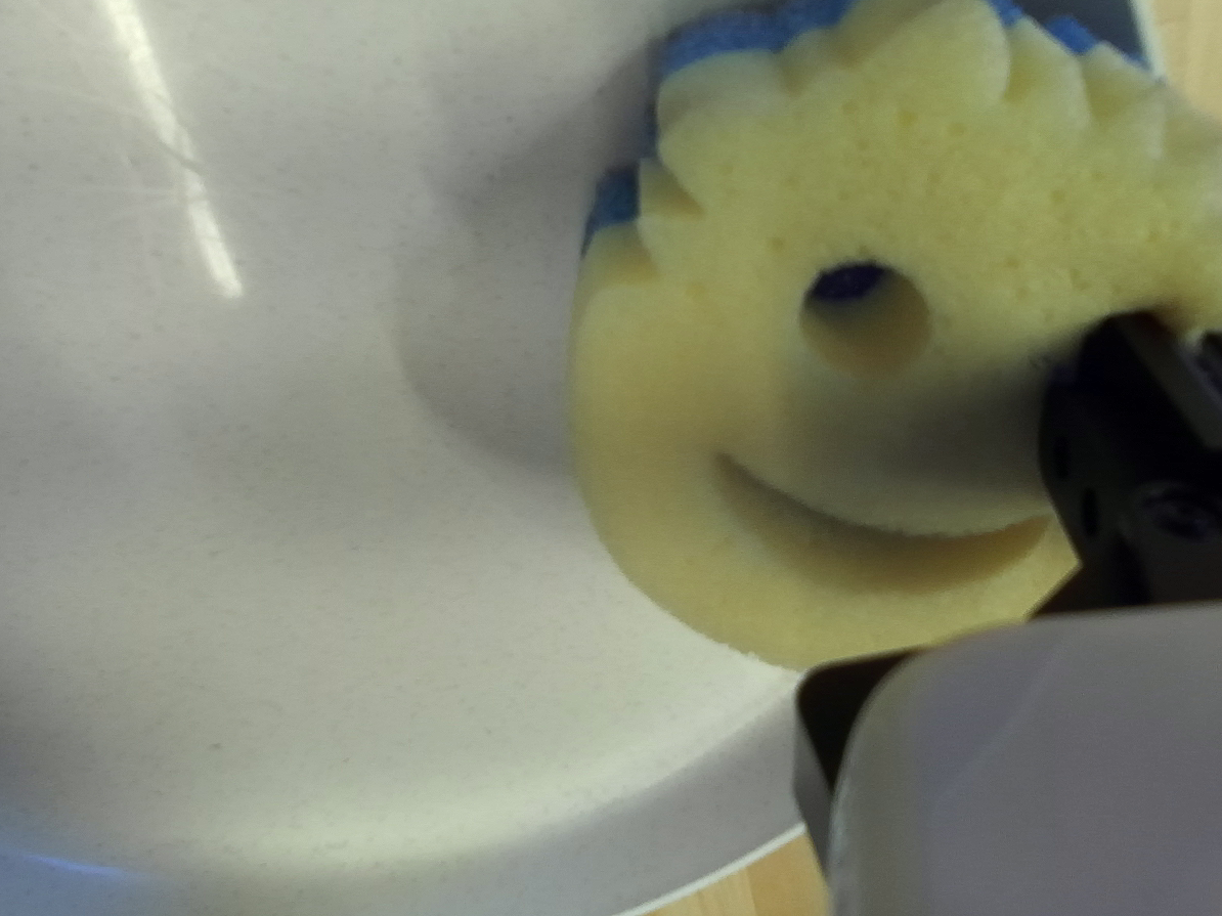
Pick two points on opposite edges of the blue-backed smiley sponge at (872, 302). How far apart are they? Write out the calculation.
True size ≈ 10.0 cm
Edge pixels: (645, 591), (1085, 34)
Apparent size = sqrt((1085 - 645)^2 + (591 - 34)^2) = 710 px
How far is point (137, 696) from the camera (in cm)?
19.4
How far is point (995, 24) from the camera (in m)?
0.127
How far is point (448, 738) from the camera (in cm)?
22.1
